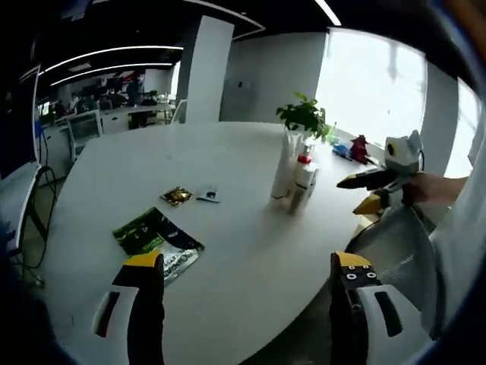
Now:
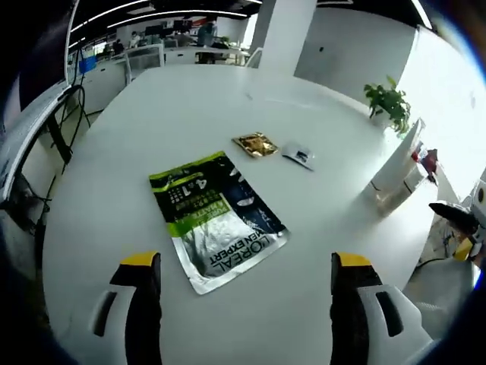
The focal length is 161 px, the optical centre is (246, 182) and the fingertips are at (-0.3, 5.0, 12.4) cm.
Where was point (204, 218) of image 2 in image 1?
[150, 248]
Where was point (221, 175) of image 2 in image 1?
[156, 222]
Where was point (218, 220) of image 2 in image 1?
[158, 248]
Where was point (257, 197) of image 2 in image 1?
[179, 230]
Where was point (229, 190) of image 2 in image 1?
[163, 229]
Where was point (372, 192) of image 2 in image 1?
[276, 201]
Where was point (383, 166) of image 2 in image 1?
[275, 179]
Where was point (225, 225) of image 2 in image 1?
[163, 249]
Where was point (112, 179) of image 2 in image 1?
[87, 237]
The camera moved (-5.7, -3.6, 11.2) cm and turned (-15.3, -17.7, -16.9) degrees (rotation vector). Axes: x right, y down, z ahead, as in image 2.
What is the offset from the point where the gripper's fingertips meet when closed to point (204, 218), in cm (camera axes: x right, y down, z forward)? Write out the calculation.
Match in image 1: (150, 248)
Lens distortion: too large to triangulate
Estimated depth ≈ 17.0 cm
Right of the camera ≈ -4.6 cm
Down from the camera ≈ 3.9 cm
From the fingertips = (right, down, depth) − fingertips = (-4.6, 3.9, 17.0) − (-0.3, 5.0, 12.4) = (-4.3, -1.1, 4.6) cm
Between the fingers? no
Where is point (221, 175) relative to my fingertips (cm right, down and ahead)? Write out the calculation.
Match in image 1: (156, 222)
Lens distortion: too large to triangulate
Estimated depth ≈ 21.6 cm
Right of the camera = (x − centre x) × depth / focal length = (221 − 246) × 21.6 / 161 = -3.4 cm
Down from the camera = (y − centre y) × depth / focal length = (175 − 182) × 21.6 / 161 = -0.9 cm
From the fingertips = (right, down, depth) − fingertips = (-3.4, -0.9, 21.6) − (-0.3, 5.0, 12.4) = (-3.1, -5.9, 9.2) cm
Between the fingers? no
